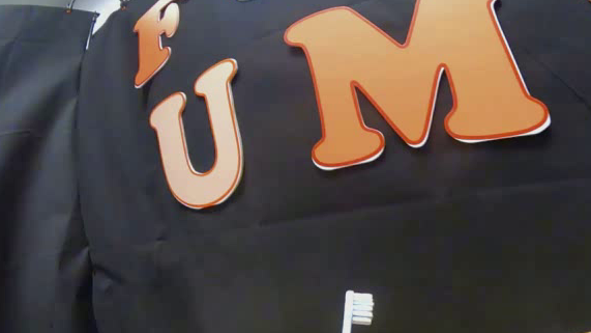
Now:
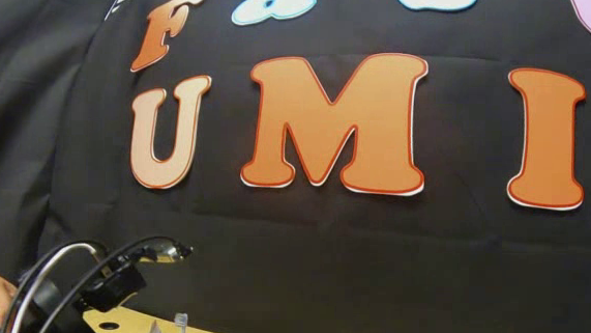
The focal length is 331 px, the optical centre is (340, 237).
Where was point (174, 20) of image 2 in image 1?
[165, 21]
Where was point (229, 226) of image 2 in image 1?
[318, 226]
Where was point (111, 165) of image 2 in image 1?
[146, 195]
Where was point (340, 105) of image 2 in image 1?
[413, 45]
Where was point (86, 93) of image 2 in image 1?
[92, 126]
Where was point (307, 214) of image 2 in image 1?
[414, 186]
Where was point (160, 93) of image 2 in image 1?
[179, 98]
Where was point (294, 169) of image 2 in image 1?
[382, 134]
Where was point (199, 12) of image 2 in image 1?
[191, 5]
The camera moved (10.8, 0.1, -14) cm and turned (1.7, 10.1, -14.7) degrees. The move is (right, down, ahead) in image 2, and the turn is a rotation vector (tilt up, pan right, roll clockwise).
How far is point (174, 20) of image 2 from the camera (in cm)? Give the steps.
Same point in image 1: (165, 21)
Lens distortion: too large to triangulate
Depth by eye ~ 65.3 cm
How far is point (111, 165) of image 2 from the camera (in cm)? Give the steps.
Same point in image 1: (146, 195)
Lens distortion: too large to triangulate
Depth by eye ~ 73.4 cm
